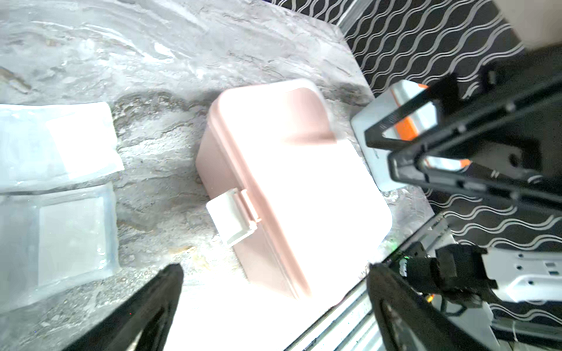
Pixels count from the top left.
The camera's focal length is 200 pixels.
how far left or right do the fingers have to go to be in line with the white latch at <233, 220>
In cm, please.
4.1 centimetres to the left

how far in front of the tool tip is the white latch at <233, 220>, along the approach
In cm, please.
8.4 centimetres

